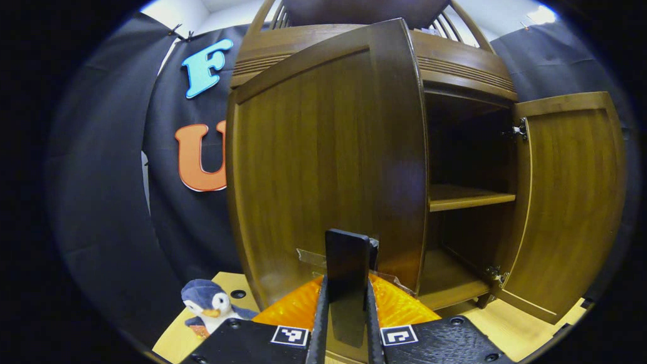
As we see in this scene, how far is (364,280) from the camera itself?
0.341 ft

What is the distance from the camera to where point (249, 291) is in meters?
0.545

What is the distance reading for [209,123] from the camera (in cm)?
63.7

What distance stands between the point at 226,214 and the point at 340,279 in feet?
2.164

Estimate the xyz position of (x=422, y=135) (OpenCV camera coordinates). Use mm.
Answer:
(59, -33, 108)

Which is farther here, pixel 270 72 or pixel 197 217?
pixel 197 217

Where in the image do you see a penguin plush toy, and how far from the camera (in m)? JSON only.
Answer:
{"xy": [210, 305], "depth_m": 0.253}

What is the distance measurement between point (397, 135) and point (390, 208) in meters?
0.057

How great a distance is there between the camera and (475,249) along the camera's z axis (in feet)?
1.282

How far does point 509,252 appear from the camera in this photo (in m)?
0.254

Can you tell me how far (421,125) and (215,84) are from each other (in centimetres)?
82.6

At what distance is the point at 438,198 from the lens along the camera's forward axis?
11.40 inches

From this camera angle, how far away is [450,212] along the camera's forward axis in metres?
0.538

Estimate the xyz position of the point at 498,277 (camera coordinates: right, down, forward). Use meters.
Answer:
(0.385, 0.246, 0.272)

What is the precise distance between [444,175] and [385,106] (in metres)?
0.519

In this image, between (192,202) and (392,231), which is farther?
(192,202)

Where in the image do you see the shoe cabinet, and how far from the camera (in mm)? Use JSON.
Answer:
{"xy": [458, 61], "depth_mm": 226}

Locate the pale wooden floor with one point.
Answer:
(517,342)

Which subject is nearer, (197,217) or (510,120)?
(510,120)

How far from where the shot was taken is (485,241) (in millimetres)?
351
